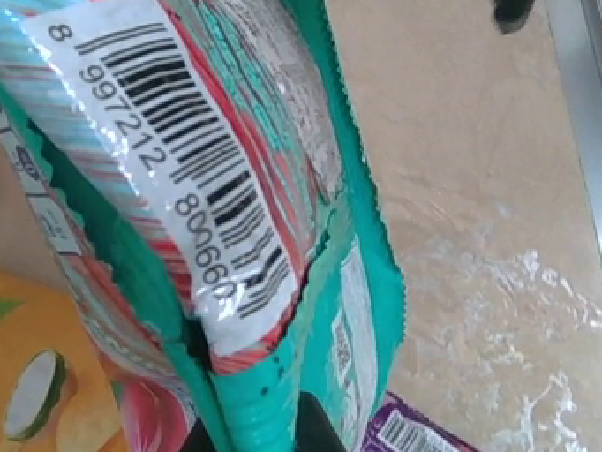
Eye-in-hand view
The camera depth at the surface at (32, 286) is 348 millimeters.
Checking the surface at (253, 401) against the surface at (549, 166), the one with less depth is the surface at (253, 401).
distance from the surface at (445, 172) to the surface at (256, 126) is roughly 298 millimeters
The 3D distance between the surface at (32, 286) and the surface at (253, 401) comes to 312 millimeters.
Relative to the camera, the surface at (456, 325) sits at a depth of 337 millimeters.
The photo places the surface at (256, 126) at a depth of 77 millimeters.
